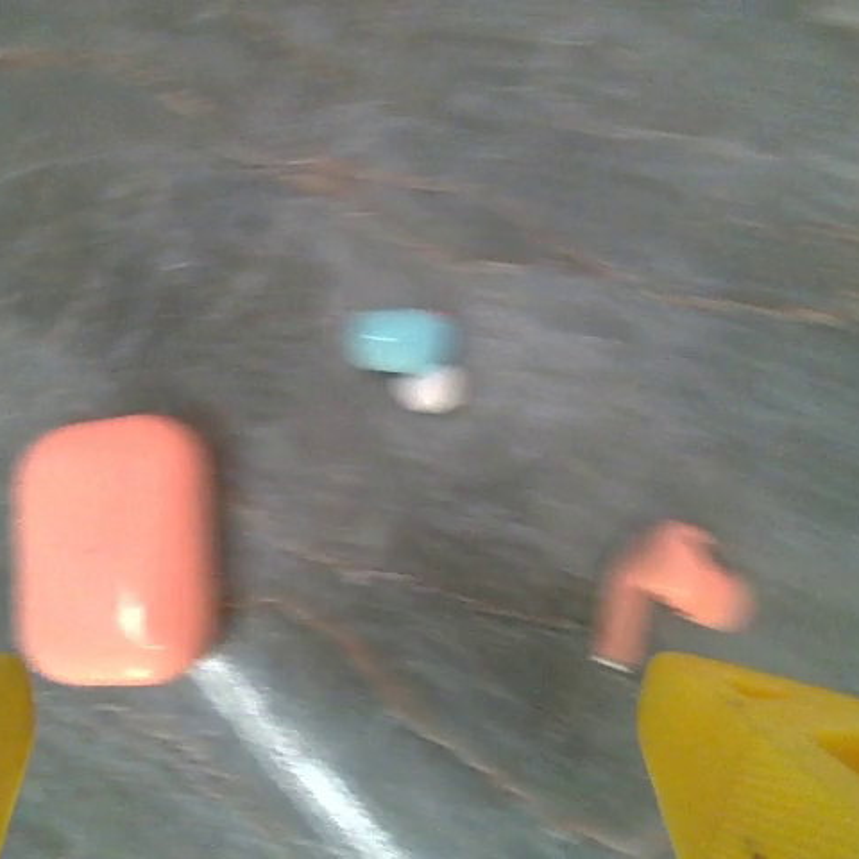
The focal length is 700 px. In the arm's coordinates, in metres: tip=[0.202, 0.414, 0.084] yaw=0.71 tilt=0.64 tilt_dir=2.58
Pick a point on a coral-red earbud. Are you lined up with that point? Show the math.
Coral-red earbud: at (666, 591)
Going straight down, the gripper lands at: (398, 624)
Offset right in the picture ≈ 0.055 m
Offset up in the picture ≈ 0.010 m
Picture right, in the arm's axes = (cos(yaw), sin(yaw)) = (cos(0.71), sin(0.71)) = (0.758, 0.652)
Picture up, in the arm's axes = (-sin(yaw), cos(yaw)) = (-0.652, 0.758)
Move = offset right * picture right + offset up * picture up = 0.055 * (0.758, 0.652) + 0.010 * (-0.652, 0.758) = (0.035, 0.043) m
Goal = tip + move = (0.202, 0.414) + (0.035, 0.043) = (0.237, 0.457) m
Length of the move = sqrt(0.035^2 + 0.043^2) = 0.055 m
Lined up (within 0.02 m)? 0.055 >= 0.02, so no
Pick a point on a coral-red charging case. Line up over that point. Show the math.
Coral-red charging case: at (115, 546)
Going straight down, the gripper lands at: (398, 624)
Offset right in the picture ≈ -0.059 m
Offset up in the picture ≈ 0.018 m
Picture right, in the arm's axes = (cos(yaw), sin(yaw)) = (cos(0.71), sin(0.71)) = (0.758, 0.652)
Picture up, in the arm's axes = (-sin(yaw), cos(yaw)) = (-0.652, 0.758)
Move = offset right * picture right + offset up * picture up = -0.059 * (0.758, 0.652) + 0.018 * (-0.652, 0.758) = (-0.056, -0.025) m
Goal = tip + move = (0.202, 0.414) + (-0.056, -0.025) = (0.146, 0.389) m
Length of the move = sqrt((-0.056)^2 + (-0.025)^2) = 0.061 m
Lined up before moving (within 0.02 m)? 0.061 >= 0.02, so no
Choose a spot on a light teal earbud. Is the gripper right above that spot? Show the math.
Light teal earbud: at (401, 340)
Going straight down, the gripper lands at: (398, 624)
Offset right in the picture ≈ 0.003 m
Offset up in the picture ≈ 0.062 m
Picture right, in the arm's axes = (cos(yaw), sin(yaw)) = (cos(0.71), sin(0.71)) = (0.758, 0.652)
Picture up, in the arm's axes = (-sin(yaw), cos(yaw)) = (-0.652, 0.758)
Move = offset right * picture right + offset up * picture up = 0.003 * (0.758, 0.652) + 0.062 * (-0.652, 0.758) = (-0.038, 0.049) m
Goal = tip + move = (0.202, 0.414) + (-0.038, 0.049) = (0.164, 0.463) m
Length of the move = sqrt((-0.038)^2 + 0.049^2) = 0.062 m
Lined up (within 0.02 m)? 0.062 >= 0.02, so no
